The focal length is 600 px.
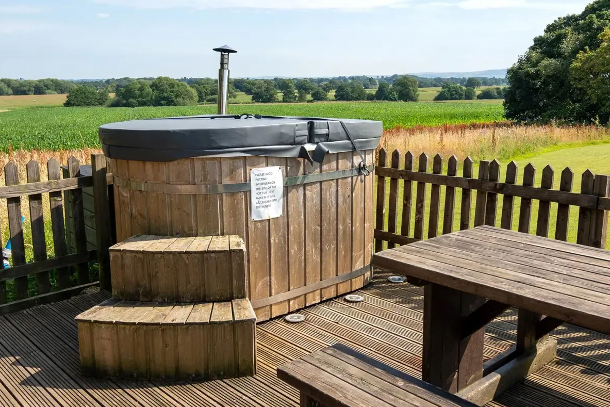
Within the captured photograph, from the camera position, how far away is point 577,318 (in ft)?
7.52

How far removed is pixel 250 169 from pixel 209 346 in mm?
1368

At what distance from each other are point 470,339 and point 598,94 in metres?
28.2

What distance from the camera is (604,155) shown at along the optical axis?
15652 millimetres

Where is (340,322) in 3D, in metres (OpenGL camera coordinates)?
(0.29, -0.98, -4.92)

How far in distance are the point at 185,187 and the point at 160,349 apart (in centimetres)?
120

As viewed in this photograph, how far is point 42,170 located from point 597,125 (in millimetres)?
21166

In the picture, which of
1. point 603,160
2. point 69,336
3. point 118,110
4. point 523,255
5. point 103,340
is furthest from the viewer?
point 118,110

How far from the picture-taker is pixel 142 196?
4744 millimetres

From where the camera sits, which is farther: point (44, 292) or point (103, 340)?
point (44, 292)

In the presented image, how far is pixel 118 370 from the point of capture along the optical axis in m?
4.07

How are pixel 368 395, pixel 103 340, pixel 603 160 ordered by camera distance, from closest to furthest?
pixel 368 395, pixel 103 340, pixel 603 160

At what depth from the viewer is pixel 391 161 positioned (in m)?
6.59

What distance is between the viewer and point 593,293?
2489 mm

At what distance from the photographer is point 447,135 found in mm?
17643

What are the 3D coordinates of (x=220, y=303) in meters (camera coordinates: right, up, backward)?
(-0.59, -0.71, -4.32)

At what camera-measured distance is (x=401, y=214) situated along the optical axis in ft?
23.3

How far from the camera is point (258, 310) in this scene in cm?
488

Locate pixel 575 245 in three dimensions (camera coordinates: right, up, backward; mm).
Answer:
(1580, -246, -3382)

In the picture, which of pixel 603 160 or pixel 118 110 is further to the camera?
pixel 118 110

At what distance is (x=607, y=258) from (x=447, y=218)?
3.06 meters

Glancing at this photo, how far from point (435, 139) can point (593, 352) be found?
43.6ft

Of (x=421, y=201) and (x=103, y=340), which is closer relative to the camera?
(x=103, y=340)
